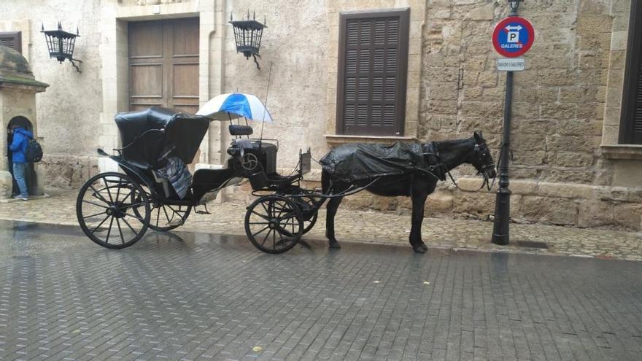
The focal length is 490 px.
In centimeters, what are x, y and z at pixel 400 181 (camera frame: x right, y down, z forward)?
(105, 1, 652)

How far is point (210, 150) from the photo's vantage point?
35.8 feet

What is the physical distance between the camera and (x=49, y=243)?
22.0 ft

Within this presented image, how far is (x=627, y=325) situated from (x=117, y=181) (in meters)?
5.91

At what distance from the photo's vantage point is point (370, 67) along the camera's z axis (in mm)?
9680

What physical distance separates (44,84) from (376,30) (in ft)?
23.8

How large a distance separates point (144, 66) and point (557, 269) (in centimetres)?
989

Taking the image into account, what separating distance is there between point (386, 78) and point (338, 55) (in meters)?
1.06

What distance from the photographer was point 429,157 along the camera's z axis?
6371 mm

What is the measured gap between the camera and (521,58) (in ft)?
23.0

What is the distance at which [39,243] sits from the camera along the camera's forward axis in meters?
6.65

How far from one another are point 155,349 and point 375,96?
721 centimetres

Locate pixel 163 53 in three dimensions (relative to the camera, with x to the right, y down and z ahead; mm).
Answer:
(-3687, -2977, 11586)

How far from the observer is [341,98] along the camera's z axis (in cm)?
987

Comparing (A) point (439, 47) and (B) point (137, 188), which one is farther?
(A) point (439, 47)

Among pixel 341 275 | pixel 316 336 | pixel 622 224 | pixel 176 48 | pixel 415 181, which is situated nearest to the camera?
pixel 316 336

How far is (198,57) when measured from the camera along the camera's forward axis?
1120cm

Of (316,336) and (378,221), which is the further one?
(378,221)

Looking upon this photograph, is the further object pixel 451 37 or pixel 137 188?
pixel 451 37

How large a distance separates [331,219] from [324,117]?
12.4 ft

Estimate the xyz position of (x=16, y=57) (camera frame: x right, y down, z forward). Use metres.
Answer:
(-6.48, -2.62, 10.51)

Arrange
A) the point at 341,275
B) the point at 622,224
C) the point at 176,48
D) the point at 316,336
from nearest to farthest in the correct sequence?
the point at 316,336 → the point at 341,275 → the point at 622,224 → the point at 176,48

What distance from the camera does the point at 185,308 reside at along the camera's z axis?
427 centimetres
